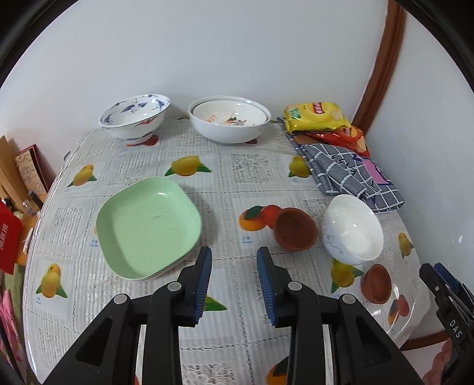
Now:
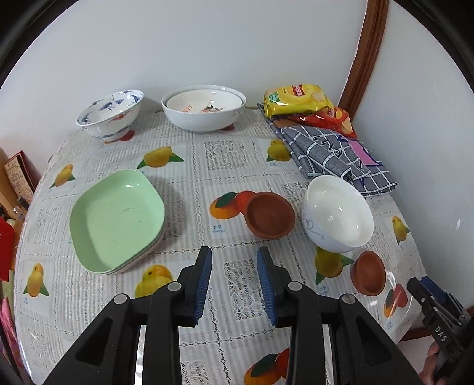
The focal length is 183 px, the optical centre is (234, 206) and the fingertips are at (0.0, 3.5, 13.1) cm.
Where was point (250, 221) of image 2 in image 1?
[277, 234]
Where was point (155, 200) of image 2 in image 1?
[189, 210]
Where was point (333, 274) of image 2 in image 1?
[346, 284]
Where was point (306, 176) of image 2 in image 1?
[325, 193]
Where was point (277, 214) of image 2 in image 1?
[301, 228]
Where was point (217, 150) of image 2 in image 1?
[243, 163]
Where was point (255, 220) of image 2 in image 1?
[282, 233]
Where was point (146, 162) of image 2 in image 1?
[174, 170]
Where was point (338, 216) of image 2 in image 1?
[353, 231]
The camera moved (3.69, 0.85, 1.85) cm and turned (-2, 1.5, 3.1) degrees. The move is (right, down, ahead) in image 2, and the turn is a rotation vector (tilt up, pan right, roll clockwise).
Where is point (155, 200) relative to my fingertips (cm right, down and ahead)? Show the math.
Match in image 1: (189, 210)
Lens distortion: too large to triangulate
Estimated depth ≈ 22.5 cm
Right of the camera ≈ -10.3 cm
Down from the camera ≈ -0.7 cm
From the fingertips = (right, down, depth) − fingertips = (-10.3, -0.7, 22.5) − (0.0, 3.5, 13.1) = (-10.3, -4.2, 9.4) cm
Is that point where the fingertips would close? no
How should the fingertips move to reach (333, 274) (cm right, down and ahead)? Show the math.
Match in image 1: (346, 284)
Lens distortion: too large to triangulate
Estimated depth ≈ 22.5 cm
Right of the camera ≈ 14.5 cm
Down from the camera ≈ 10.0 cm
From the fingertips = (right, down, depth) − fingertips = (14.5, 10.0, 22.5) − (0.0, 3.5, 13.1) = (14.5, 6.5, 9.4) cm
Is that point where the fingertips would close? no
